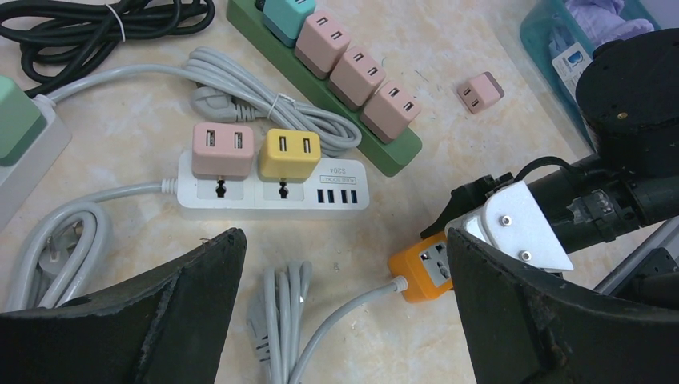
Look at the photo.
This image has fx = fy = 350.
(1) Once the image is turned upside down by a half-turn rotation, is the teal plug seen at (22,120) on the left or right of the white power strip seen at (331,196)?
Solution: Right
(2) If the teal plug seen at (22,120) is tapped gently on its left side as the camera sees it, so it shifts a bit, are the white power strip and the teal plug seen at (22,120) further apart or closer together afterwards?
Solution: Closer together
